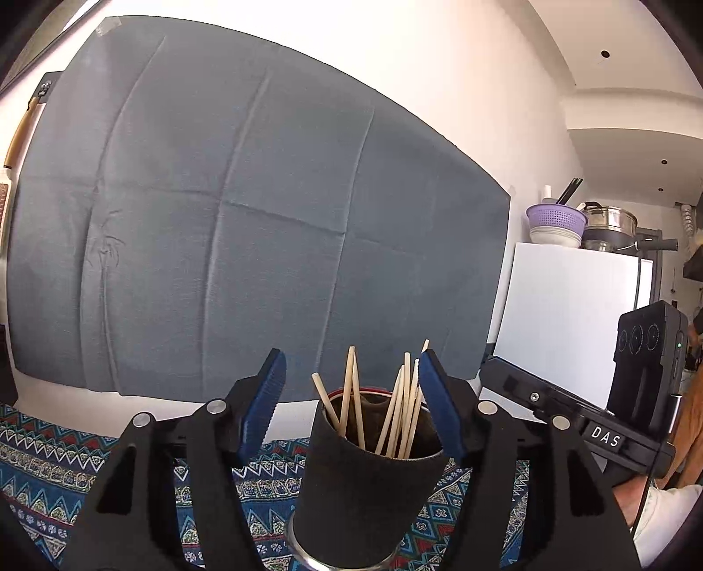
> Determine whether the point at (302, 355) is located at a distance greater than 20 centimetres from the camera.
yep
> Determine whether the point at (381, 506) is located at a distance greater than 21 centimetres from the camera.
nope
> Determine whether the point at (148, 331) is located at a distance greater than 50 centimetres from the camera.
nope
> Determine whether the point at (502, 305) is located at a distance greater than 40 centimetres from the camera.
yep
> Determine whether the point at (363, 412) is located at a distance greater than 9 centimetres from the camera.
yep
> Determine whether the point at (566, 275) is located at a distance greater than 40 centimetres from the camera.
yep
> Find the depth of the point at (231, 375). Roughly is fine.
37 centimetres
